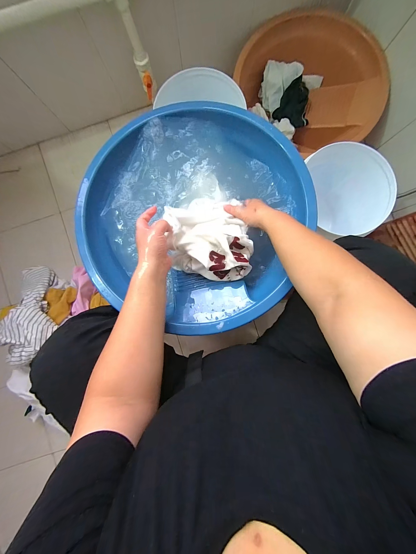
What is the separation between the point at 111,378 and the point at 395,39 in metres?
1.187

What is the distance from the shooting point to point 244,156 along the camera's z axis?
447 millimetres

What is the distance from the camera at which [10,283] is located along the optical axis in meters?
0.822

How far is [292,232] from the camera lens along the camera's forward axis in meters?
0.327

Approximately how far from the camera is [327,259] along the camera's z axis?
0.890 feet

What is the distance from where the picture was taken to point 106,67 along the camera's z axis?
64.7cm

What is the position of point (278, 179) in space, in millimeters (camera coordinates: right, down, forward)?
(160, -220, 434)

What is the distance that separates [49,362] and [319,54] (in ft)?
4.098

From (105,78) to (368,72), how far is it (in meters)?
0.906

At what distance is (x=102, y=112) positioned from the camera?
790mm

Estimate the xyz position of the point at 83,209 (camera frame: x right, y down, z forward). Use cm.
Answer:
(-26.6, -14.3, 40.8)

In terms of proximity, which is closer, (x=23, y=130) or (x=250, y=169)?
(x=250, y=169)

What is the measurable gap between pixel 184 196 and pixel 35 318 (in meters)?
0.598

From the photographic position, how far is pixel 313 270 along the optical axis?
283 millimetres

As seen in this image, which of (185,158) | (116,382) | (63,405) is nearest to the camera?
(116,382)

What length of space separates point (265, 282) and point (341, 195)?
20.14 inches

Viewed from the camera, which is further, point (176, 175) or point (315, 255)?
point (176, 175)

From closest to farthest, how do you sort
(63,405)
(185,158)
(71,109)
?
(63,405), (185,158), (71,109)

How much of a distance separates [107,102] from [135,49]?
27.0cm

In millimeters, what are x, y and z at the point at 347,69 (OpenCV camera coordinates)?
(502, -747, 693)

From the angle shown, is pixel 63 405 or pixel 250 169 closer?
pixel 63 405

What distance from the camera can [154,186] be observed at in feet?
1.467

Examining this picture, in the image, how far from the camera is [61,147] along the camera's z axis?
79.1cm
